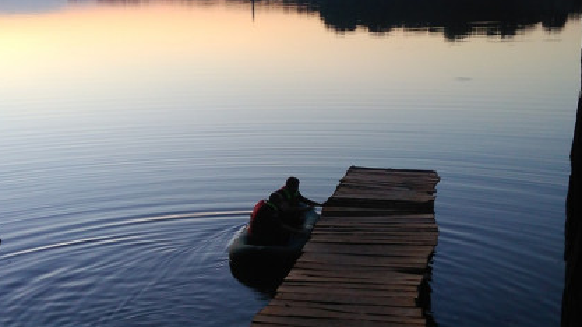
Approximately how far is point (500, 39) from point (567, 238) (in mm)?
36249

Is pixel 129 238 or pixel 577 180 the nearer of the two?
pixel 577 180

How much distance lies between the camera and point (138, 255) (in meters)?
12.5

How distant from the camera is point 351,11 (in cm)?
6198

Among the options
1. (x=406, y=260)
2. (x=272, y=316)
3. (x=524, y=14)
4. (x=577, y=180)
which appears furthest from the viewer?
(x=524, y=14)

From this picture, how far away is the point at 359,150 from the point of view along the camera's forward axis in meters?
19.0

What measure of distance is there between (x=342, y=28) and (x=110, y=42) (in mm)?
13503

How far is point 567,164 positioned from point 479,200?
3.11 metres

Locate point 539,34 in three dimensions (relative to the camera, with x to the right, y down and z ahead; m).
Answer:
(12.61, -6.54, 41.18)

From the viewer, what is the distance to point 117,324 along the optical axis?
10027 mm

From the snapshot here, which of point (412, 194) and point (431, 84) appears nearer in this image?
point (412, 194)

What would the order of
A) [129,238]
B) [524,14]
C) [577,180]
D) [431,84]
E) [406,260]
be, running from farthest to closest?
1. [524,14]
2. [431,84]
3. [129,238]
4. [406,260]
5. [577,180]

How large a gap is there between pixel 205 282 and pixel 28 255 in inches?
124

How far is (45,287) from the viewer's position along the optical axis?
11.3 metres

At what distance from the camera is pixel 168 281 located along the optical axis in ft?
37.8

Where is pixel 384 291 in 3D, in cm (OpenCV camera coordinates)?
(111, 152, 951)

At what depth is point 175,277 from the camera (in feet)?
38.4

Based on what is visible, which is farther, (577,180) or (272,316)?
(272,316)

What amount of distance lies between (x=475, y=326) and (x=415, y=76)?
19.8 meters

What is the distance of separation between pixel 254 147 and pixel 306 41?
73.2 feet

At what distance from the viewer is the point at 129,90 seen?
1078 inches

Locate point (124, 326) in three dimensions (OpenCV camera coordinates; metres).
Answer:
(-2.08, 2.04, 9.97)

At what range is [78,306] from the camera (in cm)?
1063
